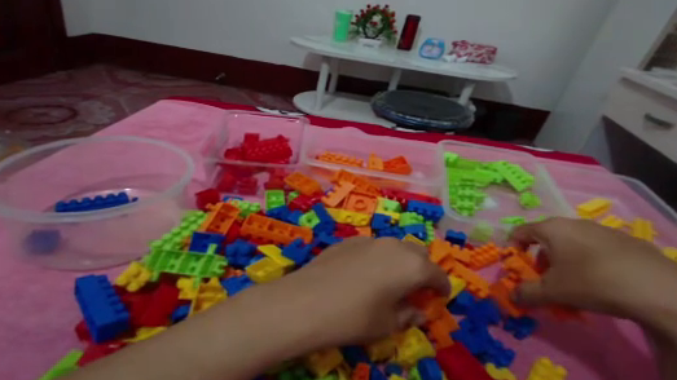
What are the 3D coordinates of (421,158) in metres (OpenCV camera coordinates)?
(0.128, -0.065, 0.604)

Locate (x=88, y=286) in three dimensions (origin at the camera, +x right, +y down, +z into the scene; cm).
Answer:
(-17.5, 8.6, 31.1)

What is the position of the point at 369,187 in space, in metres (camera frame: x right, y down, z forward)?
(0.037, -0.006, 0.463)

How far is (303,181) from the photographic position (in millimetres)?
444

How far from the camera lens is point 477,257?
1.364 ft

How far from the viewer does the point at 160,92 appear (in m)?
2.149

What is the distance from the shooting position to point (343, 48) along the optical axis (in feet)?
5.689

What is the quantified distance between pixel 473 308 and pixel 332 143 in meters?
0.372

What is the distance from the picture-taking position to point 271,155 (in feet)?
1.717

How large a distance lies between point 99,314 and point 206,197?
6.56 inches

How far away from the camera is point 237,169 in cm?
48.6

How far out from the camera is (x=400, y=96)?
1240mm

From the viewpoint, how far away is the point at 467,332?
1.064 feet

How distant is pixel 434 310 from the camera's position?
12.48 inches
